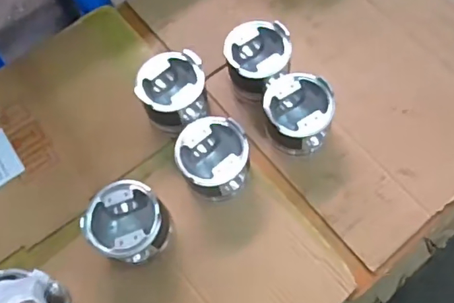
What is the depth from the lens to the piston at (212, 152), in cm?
72.1
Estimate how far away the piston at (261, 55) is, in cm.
79.5
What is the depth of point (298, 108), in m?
0.70
